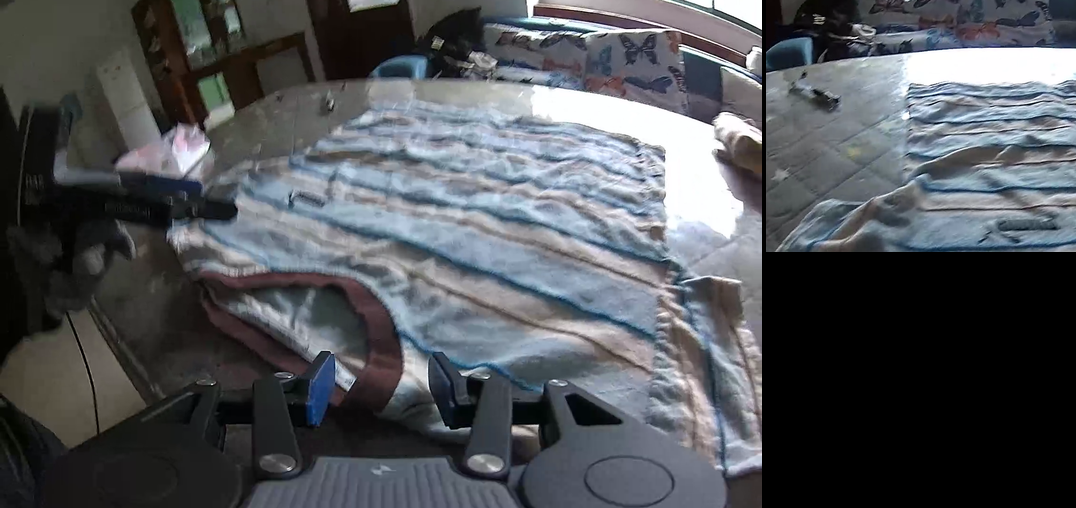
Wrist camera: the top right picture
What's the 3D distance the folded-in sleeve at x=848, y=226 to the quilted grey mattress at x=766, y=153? about 187 mm
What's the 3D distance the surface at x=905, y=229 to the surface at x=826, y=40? about 1460 mm
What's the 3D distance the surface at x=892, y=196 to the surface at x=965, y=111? about 179 mm
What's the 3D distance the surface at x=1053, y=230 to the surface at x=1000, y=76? about 320 mm
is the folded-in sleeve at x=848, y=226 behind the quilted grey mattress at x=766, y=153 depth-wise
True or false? false
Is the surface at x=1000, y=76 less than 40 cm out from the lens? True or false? false
